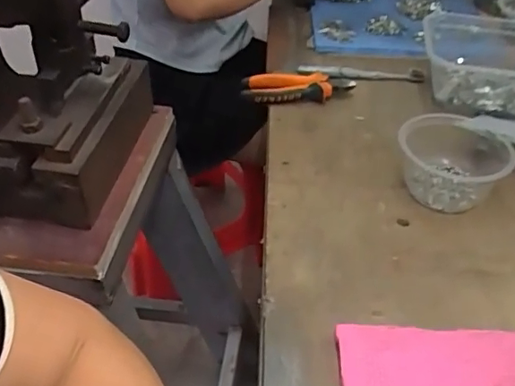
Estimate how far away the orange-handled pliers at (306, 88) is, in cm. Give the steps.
Opposite edges: (242, 88), (354, 86)
Real span parallel to the image plane ≈ 15.0 cm
Span in the image = √((354 − 242)² + (88 − 86)²) = 112 px
Focal length ≈ 540 px
Distance = focal length × real span / span in the image = 540 × 15.0 / 112 = 72.3 cm
